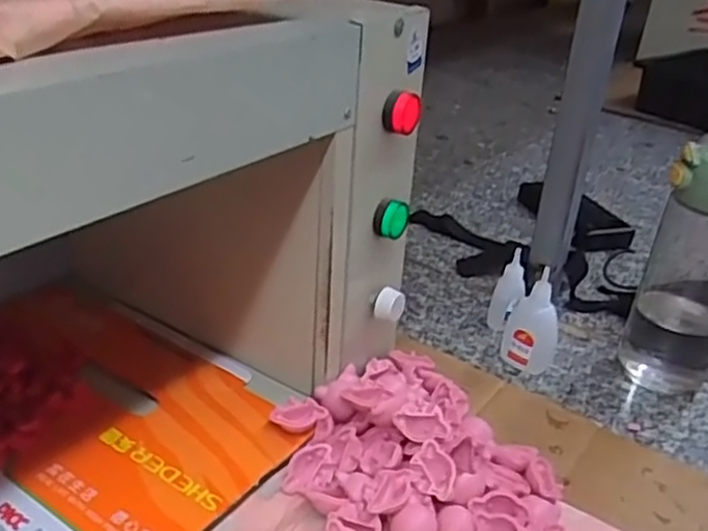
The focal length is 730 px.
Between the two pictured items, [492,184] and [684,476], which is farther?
[492,184]

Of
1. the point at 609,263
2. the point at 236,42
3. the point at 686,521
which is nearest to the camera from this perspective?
the point at 236,42

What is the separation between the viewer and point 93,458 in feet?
1.54

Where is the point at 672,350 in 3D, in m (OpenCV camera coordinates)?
(0.271, 0.072, 0.624)

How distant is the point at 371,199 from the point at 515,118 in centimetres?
74.3

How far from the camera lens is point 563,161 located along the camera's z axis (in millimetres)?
797

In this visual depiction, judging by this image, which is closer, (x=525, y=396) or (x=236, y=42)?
(x=236, y=42)

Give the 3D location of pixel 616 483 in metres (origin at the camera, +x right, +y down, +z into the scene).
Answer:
(0.179, 0.149, 0.501)

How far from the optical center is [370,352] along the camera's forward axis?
0.59 metres

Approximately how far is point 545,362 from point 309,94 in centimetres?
32.6

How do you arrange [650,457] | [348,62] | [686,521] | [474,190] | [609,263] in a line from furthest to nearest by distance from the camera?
[474,190] > [609,263] > [650,457] > [686,521] > [348,62]

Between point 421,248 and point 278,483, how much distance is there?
1.262 ft

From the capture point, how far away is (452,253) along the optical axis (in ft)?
2.61

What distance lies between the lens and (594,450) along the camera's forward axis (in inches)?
20.87

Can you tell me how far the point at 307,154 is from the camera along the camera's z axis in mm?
425

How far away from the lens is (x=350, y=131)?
1.469 feet

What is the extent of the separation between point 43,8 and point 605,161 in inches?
34.50

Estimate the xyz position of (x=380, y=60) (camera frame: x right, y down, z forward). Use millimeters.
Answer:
(16, -125, 448)

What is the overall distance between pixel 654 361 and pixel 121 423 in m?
0.43

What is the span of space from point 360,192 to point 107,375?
235 millimetres

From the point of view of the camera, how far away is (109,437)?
48.7 cm

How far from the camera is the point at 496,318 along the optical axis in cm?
66.7

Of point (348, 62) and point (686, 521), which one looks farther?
point (686, 521)
